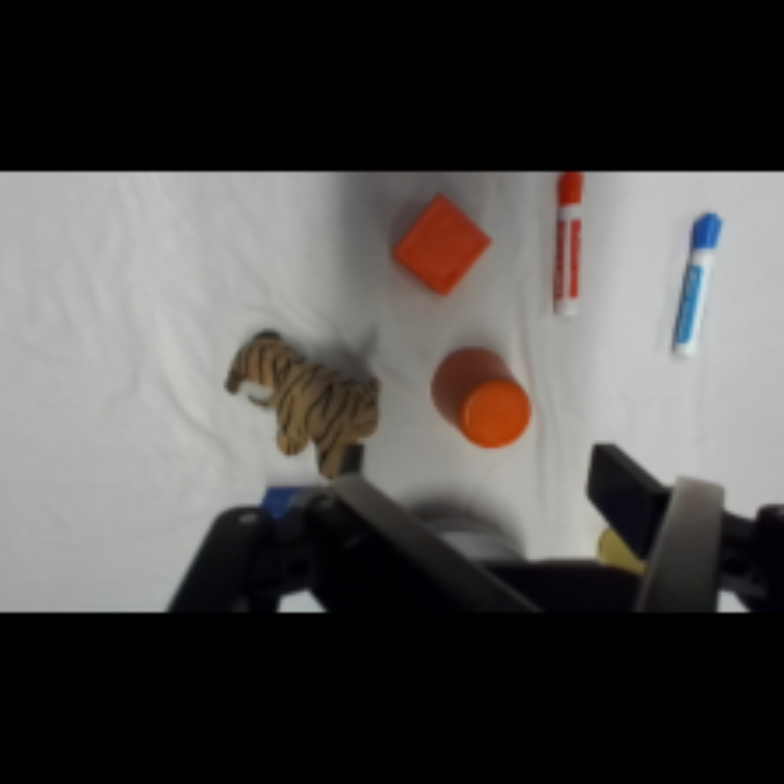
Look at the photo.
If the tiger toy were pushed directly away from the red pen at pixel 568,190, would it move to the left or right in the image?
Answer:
left
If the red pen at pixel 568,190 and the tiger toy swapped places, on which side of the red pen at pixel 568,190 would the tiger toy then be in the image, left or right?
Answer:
right
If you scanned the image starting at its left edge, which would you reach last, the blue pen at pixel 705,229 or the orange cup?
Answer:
the blue pen
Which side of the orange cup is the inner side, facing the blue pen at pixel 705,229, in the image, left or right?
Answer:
right
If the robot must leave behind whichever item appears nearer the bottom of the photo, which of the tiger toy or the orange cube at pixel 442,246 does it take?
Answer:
the orange cube
